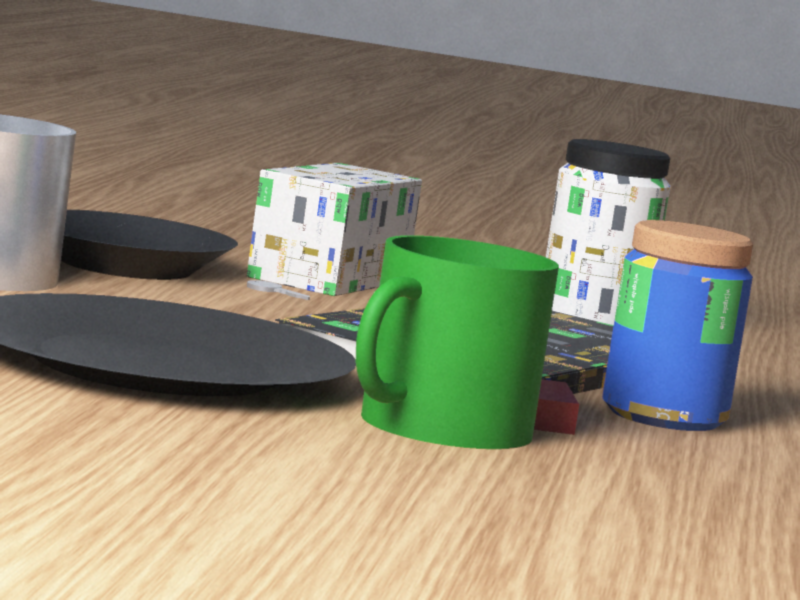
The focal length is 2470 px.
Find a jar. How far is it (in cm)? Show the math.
Location: (601, 220)
Opposite edges: (592, 319), (620, 143)
Size in pixels = √((620 - 592)² + (319 - 143)²) = 178 px
Real size ≈ 11.5 cm
Depth = focal length × real size / size in pixels = 2470 × 11.5 / 178 = 159.6 cm
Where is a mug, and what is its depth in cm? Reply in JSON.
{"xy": [456, 342], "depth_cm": 121.2}
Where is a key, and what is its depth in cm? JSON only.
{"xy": [274, 288], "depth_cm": 159.3}
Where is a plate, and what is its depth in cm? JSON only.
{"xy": [165, 344], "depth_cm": 135.1}
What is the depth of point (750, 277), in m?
1.344
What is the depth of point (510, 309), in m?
1.215
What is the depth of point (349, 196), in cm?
160.0
